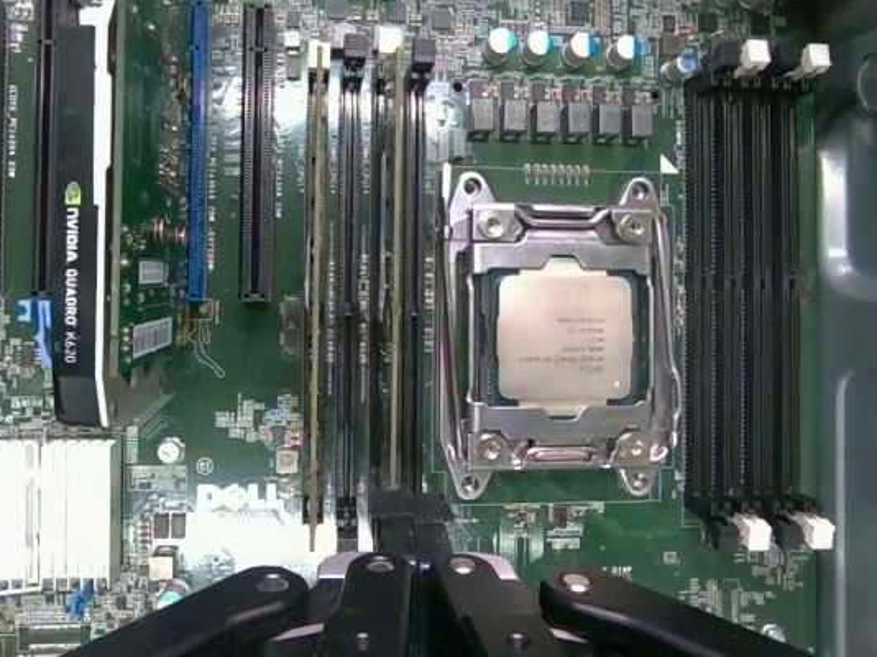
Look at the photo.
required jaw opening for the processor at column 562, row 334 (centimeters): 4.3
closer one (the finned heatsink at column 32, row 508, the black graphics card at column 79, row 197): black graphics card
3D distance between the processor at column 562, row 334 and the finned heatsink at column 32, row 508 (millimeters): 166
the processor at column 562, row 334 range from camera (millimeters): 202
